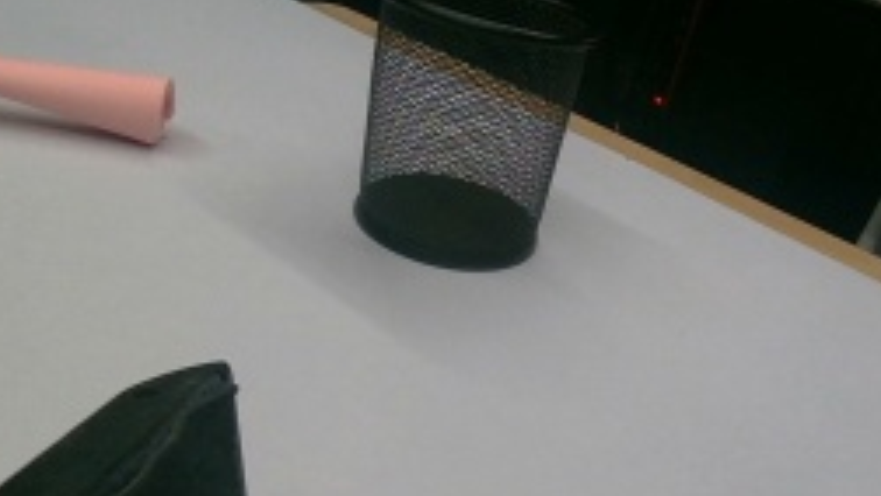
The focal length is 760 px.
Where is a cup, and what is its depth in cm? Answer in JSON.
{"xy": [480, 43], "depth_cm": 26.6}
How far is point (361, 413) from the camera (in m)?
0.229
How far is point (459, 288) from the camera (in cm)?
30.5
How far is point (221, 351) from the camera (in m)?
0.239
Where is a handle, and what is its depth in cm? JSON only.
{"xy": [120, 103], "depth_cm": 32.7}
